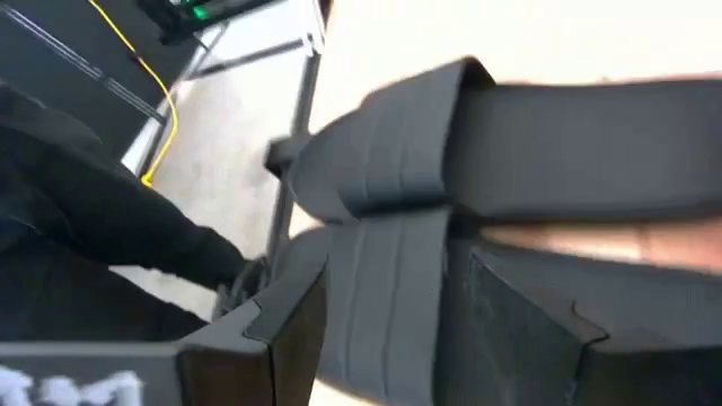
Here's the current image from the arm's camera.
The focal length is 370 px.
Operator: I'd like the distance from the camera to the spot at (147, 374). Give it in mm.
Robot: The camera is 34 mm from the spot at (147, 374).
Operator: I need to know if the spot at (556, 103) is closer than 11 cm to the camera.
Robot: no
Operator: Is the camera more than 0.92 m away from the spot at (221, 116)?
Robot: yes
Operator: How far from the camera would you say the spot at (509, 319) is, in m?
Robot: That's 0.080 m.
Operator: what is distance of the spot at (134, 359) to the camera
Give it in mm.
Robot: Roughly 33 mm from the viewpoint.
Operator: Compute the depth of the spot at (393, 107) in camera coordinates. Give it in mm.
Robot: Approximately 238 mm.
